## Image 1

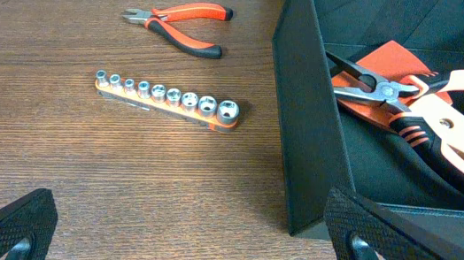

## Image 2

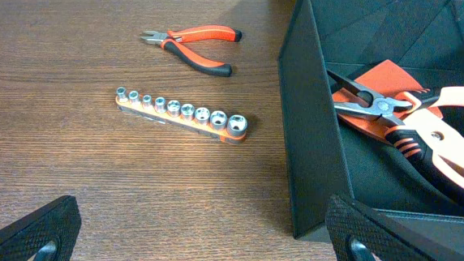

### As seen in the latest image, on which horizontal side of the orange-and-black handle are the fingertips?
Left.

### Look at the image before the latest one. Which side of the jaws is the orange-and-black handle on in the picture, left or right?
Right.

